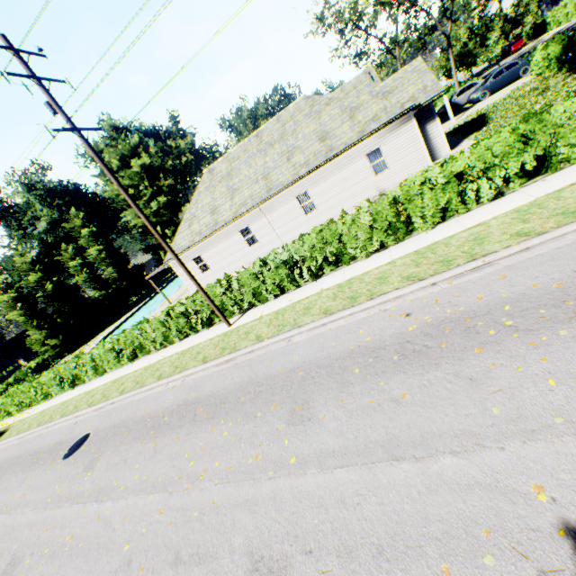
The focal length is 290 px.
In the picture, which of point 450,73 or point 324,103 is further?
point 450,73

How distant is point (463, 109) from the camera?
90.5ft

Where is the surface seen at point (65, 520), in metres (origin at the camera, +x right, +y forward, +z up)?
(-5.88, 7.60, -6.14)

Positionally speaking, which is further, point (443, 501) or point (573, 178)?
point (573, 178)

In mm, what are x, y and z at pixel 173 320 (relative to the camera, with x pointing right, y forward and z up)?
(-5684, 14266, -1627)

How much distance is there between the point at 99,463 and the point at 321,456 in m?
8.17

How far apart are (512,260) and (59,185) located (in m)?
68.6

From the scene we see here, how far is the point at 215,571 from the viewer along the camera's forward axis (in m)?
4.38

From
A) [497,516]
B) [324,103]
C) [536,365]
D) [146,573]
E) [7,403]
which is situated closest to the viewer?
[497,516]

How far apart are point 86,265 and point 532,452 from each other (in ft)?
170

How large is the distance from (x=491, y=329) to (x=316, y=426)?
147 inches

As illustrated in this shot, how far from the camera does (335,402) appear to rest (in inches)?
231

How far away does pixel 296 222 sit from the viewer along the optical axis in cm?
2028

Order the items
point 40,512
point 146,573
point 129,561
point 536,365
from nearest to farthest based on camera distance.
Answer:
1. point 536,365
2. point 146,573
3. point 129,561
4. point 40,512

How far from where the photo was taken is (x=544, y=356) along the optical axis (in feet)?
14.3

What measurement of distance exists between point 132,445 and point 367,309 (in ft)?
27.2

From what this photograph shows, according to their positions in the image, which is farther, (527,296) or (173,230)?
(173,230)

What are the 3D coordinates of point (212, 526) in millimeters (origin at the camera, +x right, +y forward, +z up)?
(-1316, 5043, -4184)

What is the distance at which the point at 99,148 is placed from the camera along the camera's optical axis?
45.3 meters

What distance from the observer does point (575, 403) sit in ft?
12.0

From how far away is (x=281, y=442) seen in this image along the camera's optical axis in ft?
19.0

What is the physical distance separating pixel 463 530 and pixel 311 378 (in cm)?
396

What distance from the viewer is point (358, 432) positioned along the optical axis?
5016 mm
